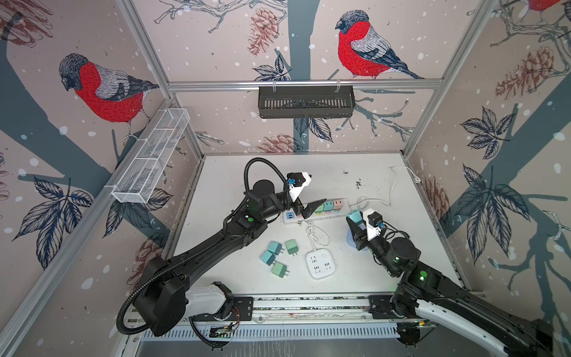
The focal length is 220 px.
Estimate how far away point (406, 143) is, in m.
1.221
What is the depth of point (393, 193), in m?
1.050
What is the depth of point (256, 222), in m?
0.585
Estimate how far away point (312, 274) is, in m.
0.802
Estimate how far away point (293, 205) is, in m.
0.649
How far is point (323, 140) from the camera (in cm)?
122.7
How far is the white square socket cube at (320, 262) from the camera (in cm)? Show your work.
Real size ≈ 10.7 cm
Edges: (307, 266), (334, 259)
Size in pixels = √((334 - 307)² + (266 - 259)²) = 28 px
Distance = focal length · real size / size in pixels = 220 · 10.7 / 28 = 84.1 cm
